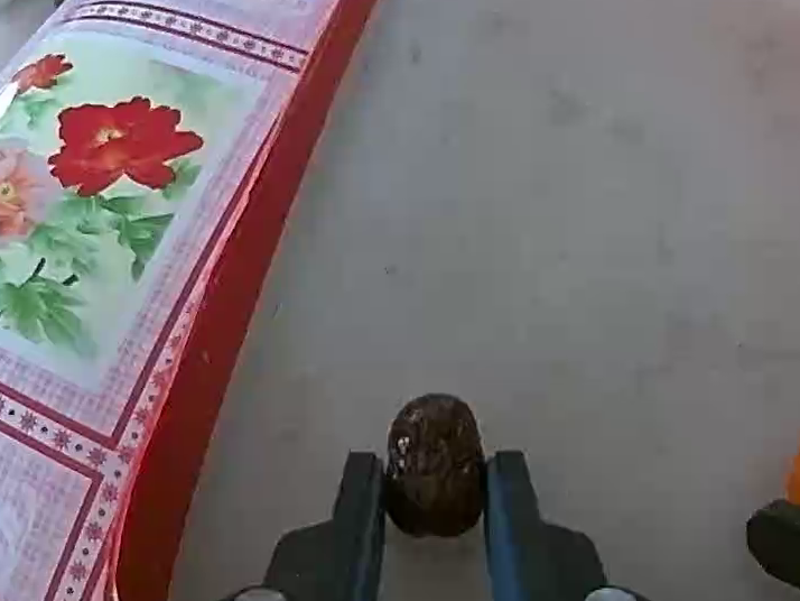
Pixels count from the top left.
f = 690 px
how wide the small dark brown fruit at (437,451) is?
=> The small dark brown fruit at (437,451): about 1.7 cm.
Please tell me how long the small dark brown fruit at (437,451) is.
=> It comes to about 2.6 cm.
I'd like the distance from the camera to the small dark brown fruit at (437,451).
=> The small dark brown fruit at (437,451) sits about 12.0 cm away.
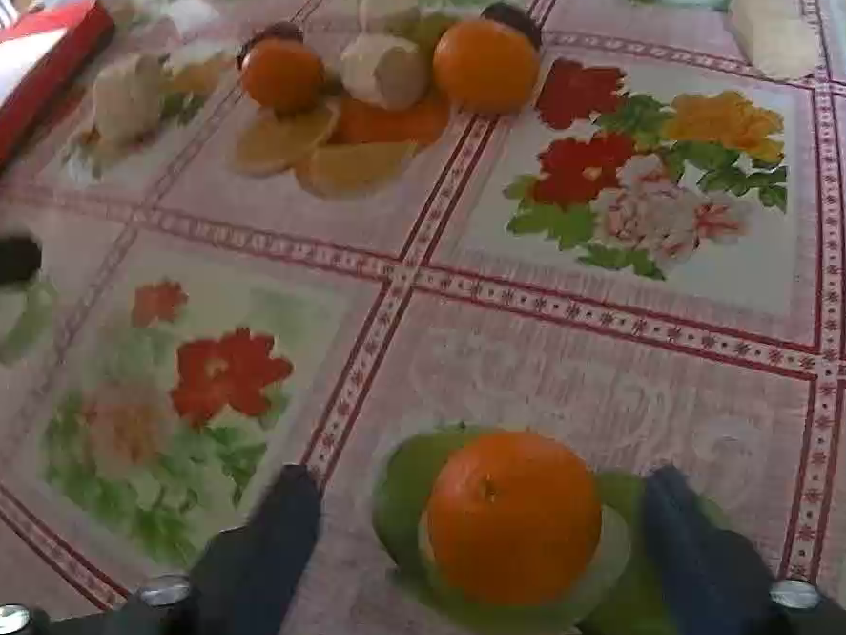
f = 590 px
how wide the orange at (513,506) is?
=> The orange at (513,506): about 3.5 cm.
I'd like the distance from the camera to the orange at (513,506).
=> The orange at (513,506) sits about 10.6 cm away.
